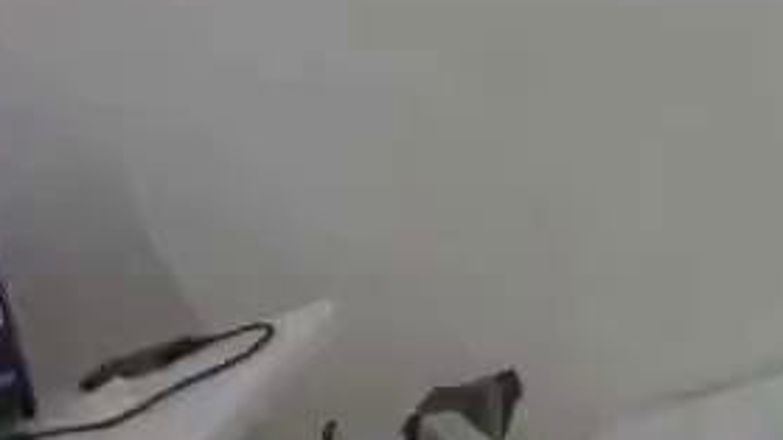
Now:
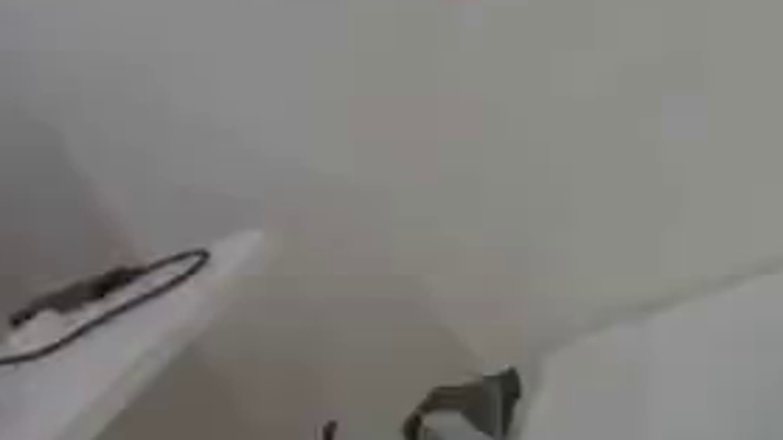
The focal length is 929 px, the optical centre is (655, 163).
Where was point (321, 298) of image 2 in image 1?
[375, 371]
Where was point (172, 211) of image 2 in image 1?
[237, 280]
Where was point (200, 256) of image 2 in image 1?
[266, 329]
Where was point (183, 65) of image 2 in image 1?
[258, 141]
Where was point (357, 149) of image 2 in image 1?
[419, 227]
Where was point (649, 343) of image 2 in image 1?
[699, 431]
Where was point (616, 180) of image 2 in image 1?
[670, 266]
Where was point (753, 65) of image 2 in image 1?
out of view
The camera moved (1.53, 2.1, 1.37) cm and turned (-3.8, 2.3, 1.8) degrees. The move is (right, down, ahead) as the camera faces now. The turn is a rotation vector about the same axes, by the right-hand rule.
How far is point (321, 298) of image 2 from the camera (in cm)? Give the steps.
In image 1: (375, 371)
Lens distortion: small
Without the rotation = (375, 371) rotated by (3.8, -2.3, -1.8) degrees = (343, 319)
Shift in x = 343 - 321 = 22 px
Pixels from centre = 343 - 655 = -312 px
Depth = (focal length · move right - pixels from centre · move ahead) / shift = (929 · 1.53 - (-312) · 1.37) / 22 = (1421.37 - (-427.44)) / 22 = 1848.81 / 22 = 84.0 cm
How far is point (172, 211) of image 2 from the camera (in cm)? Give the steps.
In image 1: (237, 280)
Lens distortion: small
Without the rotation = (237, 280) rotated by (3.8, -2.3, -1.8) degrees = (197, 233)
Shift in x = 197 - 172 = 25 px
Pixels from centre = 197 - 655 = -458 px
Depth = (focal length · move right - pixels from centre · move ahead) / shift = (929 · 1.53 - (-458) · 1.37) / 25 = (1421.37 - (-627.46)) / 25 = 2048.83 / 25 = 82.0 cm
